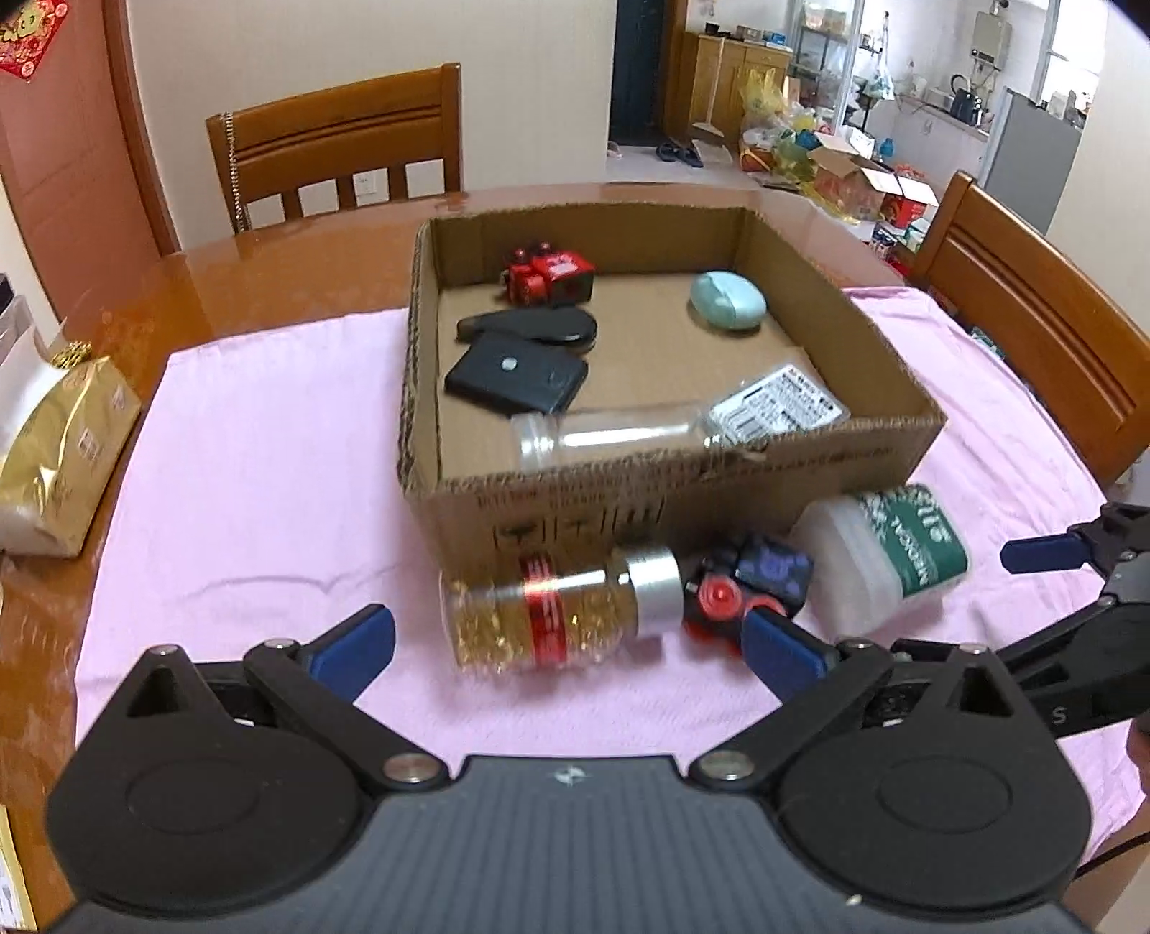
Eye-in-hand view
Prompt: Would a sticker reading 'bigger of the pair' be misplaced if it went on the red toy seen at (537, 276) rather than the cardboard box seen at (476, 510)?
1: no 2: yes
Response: 2

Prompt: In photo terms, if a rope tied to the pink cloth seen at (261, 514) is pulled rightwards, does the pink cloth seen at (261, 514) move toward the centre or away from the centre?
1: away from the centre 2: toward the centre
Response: 2

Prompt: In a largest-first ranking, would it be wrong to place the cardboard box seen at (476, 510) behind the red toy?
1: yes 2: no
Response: 1

